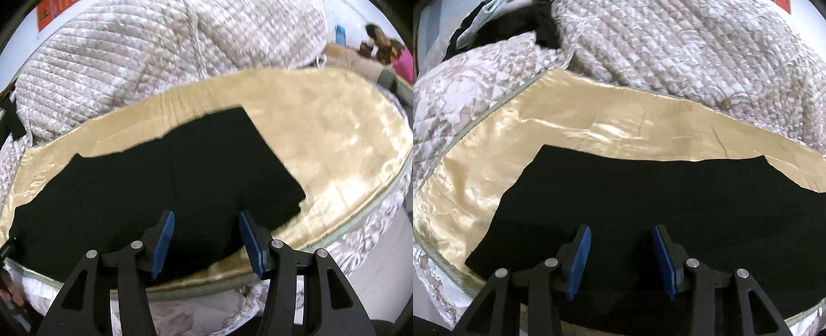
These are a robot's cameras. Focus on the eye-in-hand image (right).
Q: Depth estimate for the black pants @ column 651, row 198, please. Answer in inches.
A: 5.9 inches
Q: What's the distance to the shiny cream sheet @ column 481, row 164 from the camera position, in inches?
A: 6.4 inches
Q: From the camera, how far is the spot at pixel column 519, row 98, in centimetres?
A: 26.8 centimetres
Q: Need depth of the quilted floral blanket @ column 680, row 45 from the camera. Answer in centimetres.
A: 37.3 centimetres
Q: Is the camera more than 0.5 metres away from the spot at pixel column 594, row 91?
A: Nope
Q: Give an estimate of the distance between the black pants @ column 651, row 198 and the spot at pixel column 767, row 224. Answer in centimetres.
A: 12.9 centimetres
